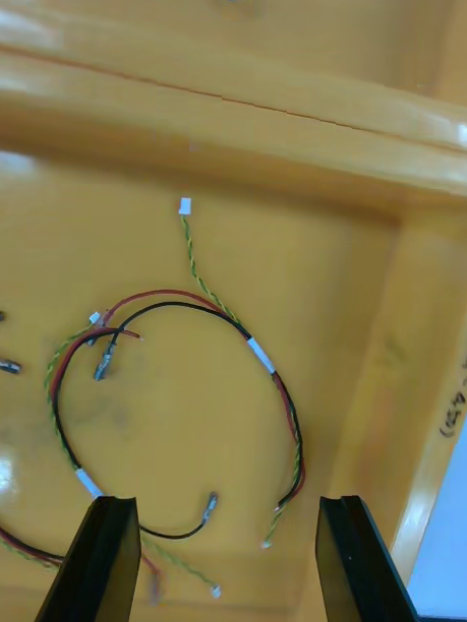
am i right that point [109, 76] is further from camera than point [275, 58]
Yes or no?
No.
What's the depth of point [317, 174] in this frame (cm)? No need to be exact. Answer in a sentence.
Along the camera's viewing axis, point [317, 174] is 16 centimeters out.
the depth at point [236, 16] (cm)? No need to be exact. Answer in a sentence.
The distance from the camera to point [236, 16] is 19 centimeters.
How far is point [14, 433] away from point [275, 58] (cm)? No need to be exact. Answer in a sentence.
In the real scene, point [14, 433] and point [275, 58] are separated by 24 centimeters, point to point.
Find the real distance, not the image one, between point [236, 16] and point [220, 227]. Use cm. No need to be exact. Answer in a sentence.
Point [236, 16] and point [220, 227] are 10 centimeters apart.
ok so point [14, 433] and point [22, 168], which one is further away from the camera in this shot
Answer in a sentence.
Ranking point [14, 433] and point [22, 168] by depth, the farther comes out as point [14, 433].
